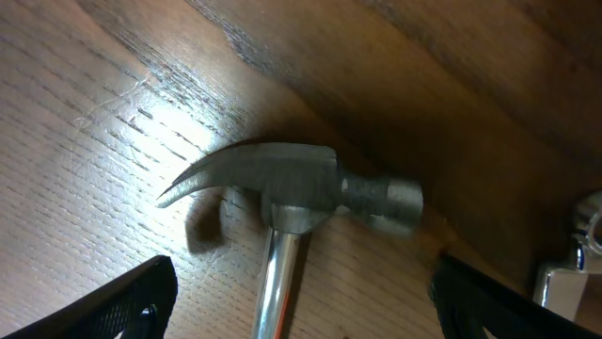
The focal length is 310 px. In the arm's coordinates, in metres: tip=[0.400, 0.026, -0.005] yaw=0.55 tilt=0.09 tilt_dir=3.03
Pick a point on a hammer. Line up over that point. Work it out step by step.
Hammer: at (299, 177)
Where the gripper would land: (299, 268)
Offset right in the image ≈ 0.001 m
Offset up in the image ≈ 0.038 m
Image right, in the arm's axes = (cos(yaw), sin(yaw)) = (cos(0.55), sin(0.55)) = (0.853, 0.523)
Image up, in the arm's axes = (-sin(yaw), cos(yaw)) = (-0.523, 0.853)
Move = offset right * image right + offset up * image up = 0.001 * (0.853, 0.523) + 0.038 * (-0.523, 0.853) = (-0.019, 0.033) m
Target = tip + move = (0.400, 0.026) + (-0.019, 0.033) = (0.381, 0.059) m
Length of the move = sqrt((-0.019)^2 + 0.033^2) = 0.038 m
Lined up before moving (within 0.02 m)? 0.038 >= 0.02, so no
